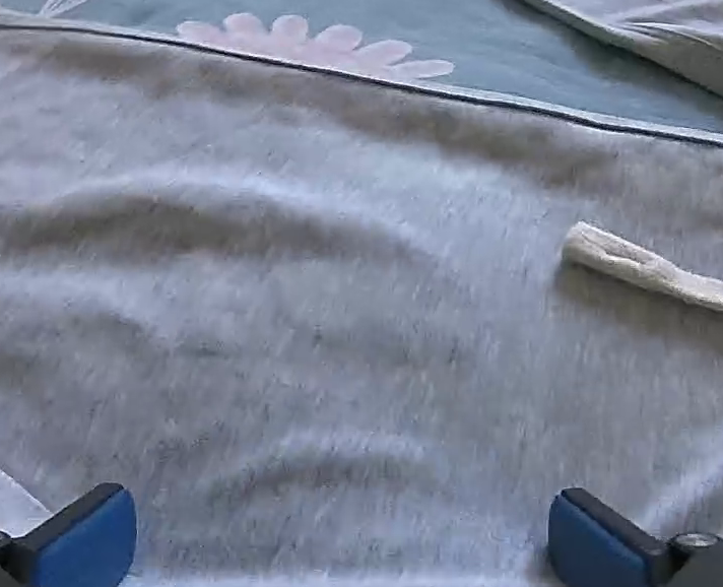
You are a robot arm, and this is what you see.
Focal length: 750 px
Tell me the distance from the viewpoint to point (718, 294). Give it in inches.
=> 7.7
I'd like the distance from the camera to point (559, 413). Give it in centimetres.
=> 17.0
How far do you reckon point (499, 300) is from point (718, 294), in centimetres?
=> 6.4
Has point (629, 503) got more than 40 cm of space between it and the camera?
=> no
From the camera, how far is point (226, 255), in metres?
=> 0.207
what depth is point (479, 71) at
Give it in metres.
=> 0.301
